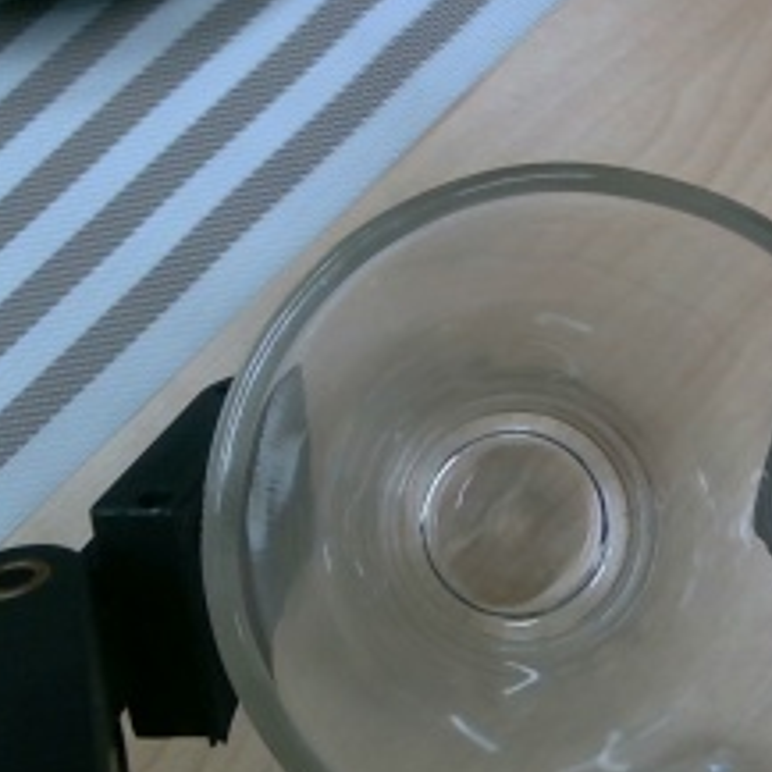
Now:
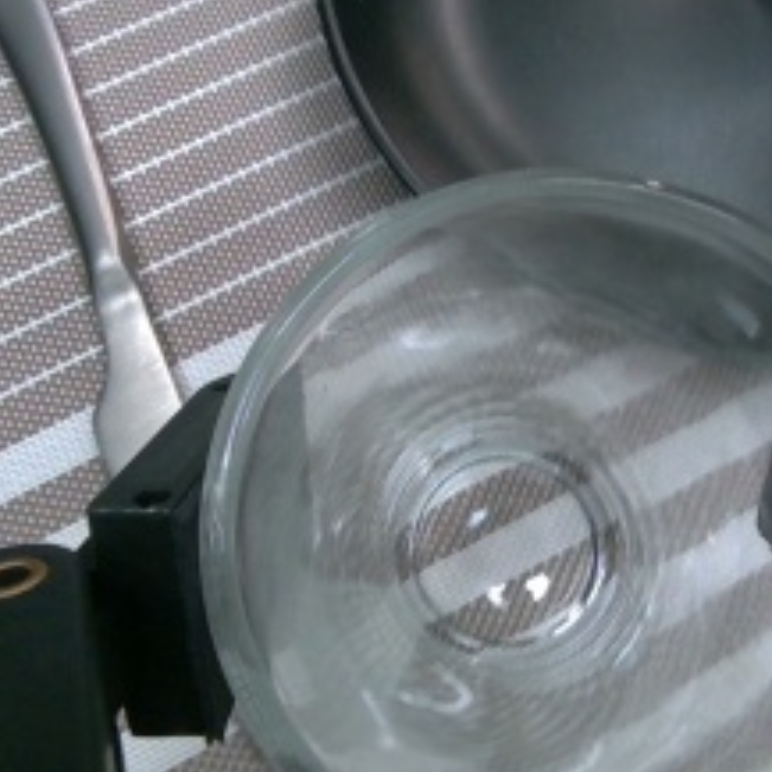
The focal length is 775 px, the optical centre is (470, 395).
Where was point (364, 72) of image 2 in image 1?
out of view
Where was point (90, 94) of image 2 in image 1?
out of view
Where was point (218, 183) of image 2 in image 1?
out of view
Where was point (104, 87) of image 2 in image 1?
out of view
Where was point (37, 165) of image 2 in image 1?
out of view
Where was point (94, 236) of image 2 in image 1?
out of view
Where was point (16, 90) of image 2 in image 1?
out of view
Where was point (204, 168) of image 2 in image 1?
out of view
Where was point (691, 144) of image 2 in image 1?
out of view
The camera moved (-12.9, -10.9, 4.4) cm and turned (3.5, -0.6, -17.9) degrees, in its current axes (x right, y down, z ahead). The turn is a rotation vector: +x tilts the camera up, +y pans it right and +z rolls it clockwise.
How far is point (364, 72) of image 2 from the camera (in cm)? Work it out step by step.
Match in image 1: out of view, so can't triangulate
Estimated depth ≈ 16.8 cm
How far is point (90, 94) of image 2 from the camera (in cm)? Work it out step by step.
Match in image 1: out of view, so can't triangulate
Estimated depth ≈ 19.4 cm
